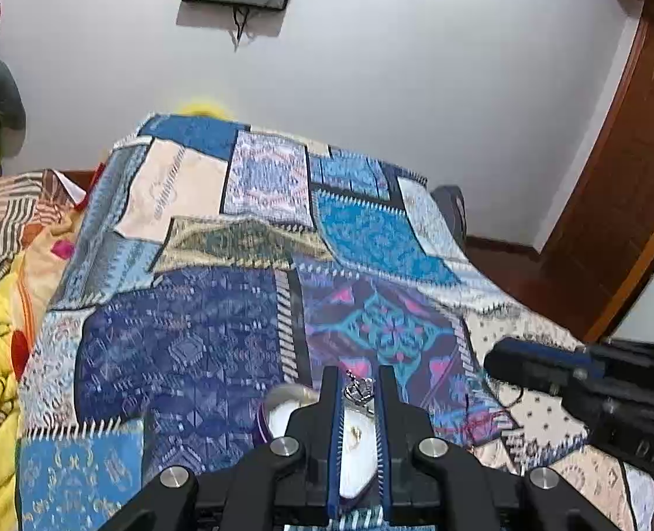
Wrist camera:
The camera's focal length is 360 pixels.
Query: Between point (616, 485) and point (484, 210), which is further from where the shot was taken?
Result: point (484, 210)
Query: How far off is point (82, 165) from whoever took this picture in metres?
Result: 1.30 m
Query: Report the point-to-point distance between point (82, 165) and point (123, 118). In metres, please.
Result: 0.29 m
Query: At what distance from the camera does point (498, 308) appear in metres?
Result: 0.49 m
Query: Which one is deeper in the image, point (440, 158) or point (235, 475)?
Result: point (440, 158)
